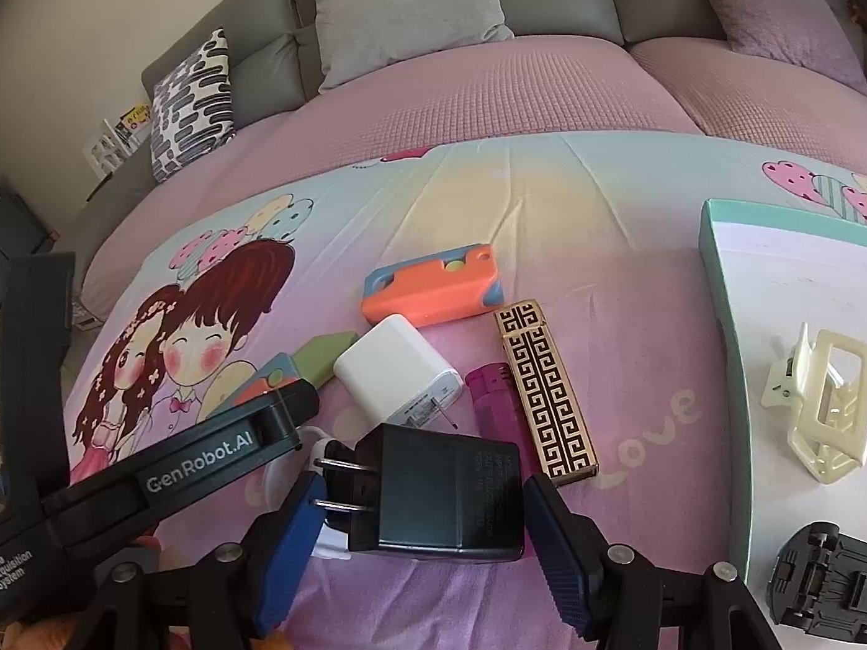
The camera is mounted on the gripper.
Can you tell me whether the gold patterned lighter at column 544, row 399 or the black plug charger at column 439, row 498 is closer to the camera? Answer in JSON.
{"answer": "black plug charger"}
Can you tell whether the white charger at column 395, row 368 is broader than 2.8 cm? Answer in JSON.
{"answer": true}
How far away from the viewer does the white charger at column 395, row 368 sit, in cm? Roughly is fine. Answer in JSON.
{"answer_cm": 16}
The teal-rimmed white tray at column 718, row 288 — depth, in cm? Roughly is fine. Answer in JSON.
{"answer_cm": 12}
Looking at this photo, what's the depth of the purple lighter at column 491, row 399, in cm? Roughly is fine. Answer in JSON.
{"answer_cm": 15}
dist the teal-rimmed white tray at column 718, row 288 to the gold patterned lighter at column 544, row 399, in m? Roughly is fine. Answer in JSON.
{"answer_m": 0.09}
